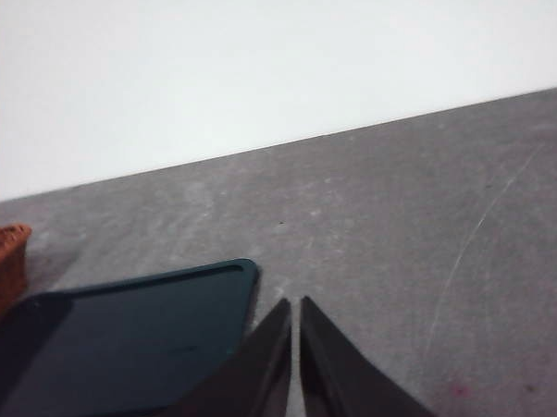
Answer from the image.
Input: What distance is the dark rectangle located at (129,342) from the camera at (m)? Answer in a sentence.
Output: In camera coordinates, the dark rectangle located at (129,342) has a depth of 0.355 m.
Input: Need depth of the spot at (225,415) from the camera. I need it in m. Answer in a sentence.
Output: The camera sees the spot at (225,415) at a depth of 0.068 m.
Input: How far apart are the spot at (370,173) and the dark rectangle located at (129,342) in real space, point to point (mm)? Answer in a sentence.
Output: Taking depth into account, the spot at (370,173) and the dark rectangle located at (129,342) are 342 mm apart.
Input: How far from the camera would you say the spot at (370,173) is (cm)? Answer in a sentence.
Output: Relative to the camera, the spot at (370,173) sits at a depth of 53.5 cm.
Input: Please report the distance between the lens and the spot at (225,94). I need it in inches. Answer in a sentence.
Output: The spot at (225,94) is at a depth of 27.1 in.
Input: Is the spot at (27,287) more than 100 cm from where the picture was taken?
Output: no
